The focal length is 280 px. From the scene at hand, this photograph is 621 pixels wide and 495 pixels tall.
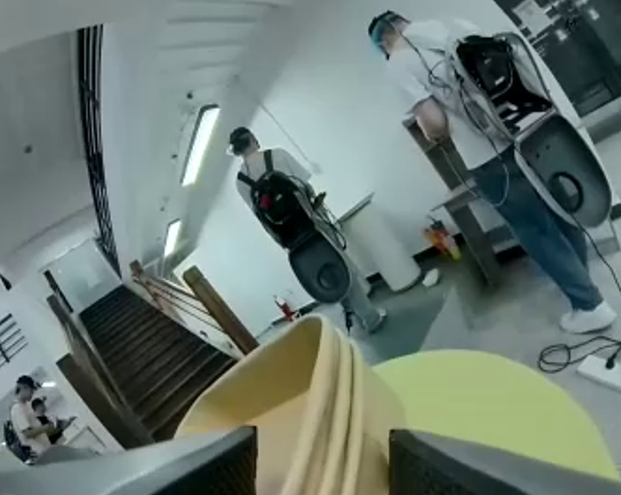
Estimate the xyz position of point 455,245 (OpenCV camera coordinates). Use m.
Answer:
(0.971, -0.034, 1.779)

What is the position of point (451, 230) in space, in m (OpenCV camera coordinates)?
(1.037, -0.147, 1.966)

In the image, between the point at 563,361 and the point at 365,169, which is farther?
the point at 365,169

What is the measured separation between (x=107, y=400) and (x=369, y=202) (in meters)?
2.466

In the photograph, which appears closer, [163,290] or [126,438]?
[126,438]

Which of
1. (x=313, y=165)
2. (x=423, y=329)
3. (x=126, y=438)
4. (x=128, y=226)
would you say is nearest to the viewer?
(x=423, y=329)

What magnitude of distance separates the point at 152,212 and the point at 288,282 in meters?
2.093

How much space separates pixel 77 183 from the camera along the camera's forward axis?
5.251 metres

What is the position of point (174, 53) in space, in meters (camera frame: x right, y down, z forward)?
(-1.020, -1.500, 1.897)

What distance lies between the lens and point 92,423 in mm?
1596

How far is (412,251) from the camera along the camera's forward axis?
226.8 centimetres

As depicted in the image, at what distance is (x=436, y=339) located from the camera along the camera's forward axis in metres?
1.238

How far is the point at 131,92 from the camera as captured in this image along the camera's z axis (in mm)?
1755

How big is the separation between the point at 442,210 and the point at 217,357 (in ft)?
8.457

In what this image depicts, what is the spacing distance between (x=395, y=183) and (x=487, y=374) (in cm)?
199.9

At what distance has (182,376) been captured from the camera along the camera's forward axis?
2.666 metres

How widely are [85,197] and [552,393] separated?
7.824 m

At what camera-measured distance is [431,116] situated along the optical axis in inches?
38.92

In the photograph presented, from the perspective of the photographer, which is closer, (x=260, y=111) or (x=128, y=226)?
(x=260, y=111)

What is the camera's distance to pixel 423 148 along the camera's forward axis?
1783 millimetres

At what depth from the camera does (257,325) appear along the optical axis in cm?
473.7

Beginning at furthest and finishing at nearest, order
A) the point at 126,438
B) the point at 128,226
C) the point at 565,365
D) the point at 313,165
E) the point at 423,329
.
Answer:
the point at 128,226 → the point at 313,165 → the point at 126,438 → the point at 423,329 → the point at 565,365

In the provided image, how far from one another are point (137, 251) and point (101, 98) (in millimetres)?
2632
